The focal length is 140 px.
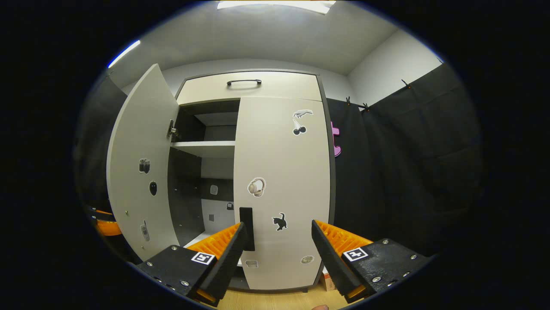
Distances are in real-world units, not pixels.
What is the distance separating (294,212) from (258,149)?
0.669 ft

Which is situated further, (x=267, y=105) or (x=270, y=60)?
(x=270, y=60)

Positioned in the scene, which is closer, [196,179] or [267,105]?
[267,105]

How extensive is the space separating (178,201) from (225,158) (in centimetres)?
33.2

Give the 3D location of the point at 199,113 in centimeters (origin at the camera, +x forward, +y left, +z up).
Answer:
(45.7, 30.8, 20.2)

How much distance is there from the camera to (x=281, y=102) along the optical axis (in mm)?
370

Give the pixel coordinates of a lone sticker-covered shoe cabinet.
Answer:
[283,180]

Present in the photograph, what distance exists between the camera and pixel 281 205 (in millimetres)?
318

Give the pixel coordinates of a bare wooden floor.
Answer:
(275, 300)

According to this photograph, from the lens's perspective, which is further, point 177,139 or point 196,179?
point 196,179

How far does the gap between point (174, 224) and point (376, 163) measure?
121.2 centimetres

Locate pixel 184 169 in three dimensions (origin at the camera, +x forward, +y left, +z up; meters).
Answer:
(0.454, 0.365, -0.049)

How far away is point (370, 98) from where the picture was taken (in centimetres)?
124.2

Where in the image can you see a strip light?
(312, 6)

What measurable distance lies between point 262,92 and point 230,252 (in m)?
0.439

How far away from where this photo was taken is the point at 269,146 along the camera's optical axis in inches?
13.42

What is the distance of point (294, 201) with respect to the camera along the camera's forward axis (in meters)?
0.323

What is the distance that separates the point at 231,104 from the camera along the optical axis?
1.358 ft

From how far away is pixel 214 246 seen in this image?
8.4cm

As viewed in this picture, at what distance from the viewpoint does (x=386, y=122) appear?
2.395ft
